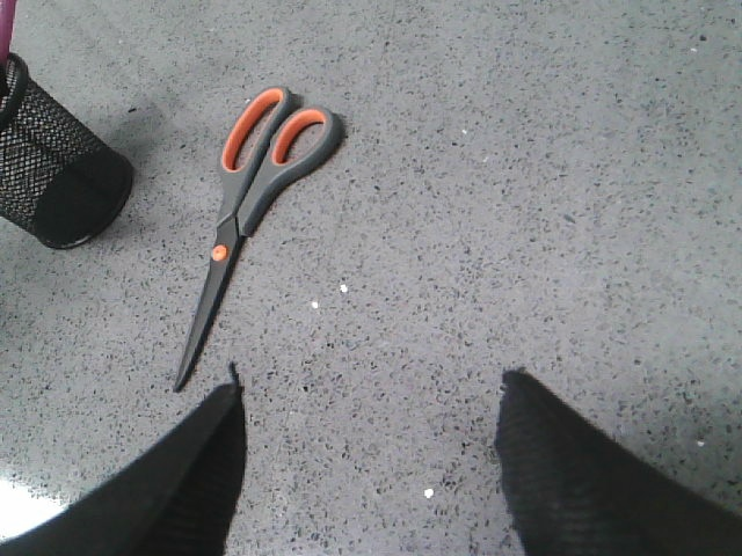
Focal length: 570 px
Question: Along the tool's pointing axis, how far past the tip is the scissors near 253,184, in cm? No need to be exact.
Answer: 24

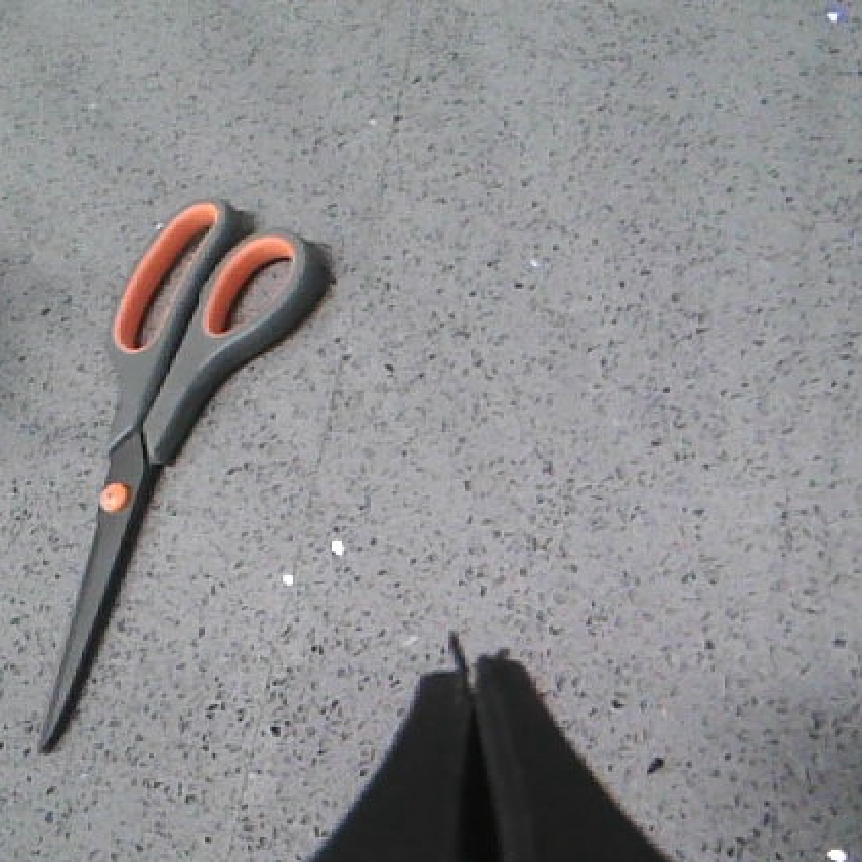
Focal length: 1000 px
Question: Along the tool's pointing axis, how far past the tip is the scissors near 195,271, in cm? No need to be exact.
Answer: 26

